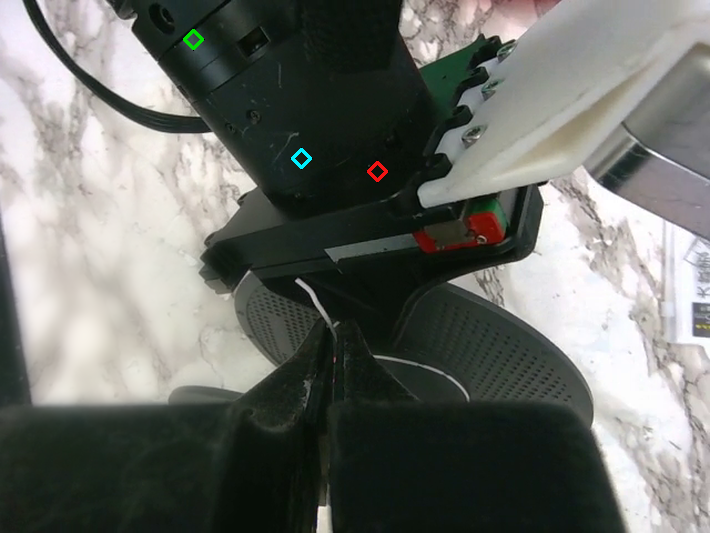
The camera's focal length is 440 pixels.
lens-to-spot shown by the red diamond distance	10.3 cm
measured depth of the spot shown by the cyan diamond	10.4 cm
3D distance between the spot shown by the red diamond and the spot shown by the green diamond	4.8 cm
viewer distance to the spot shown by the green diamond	8.9 cm
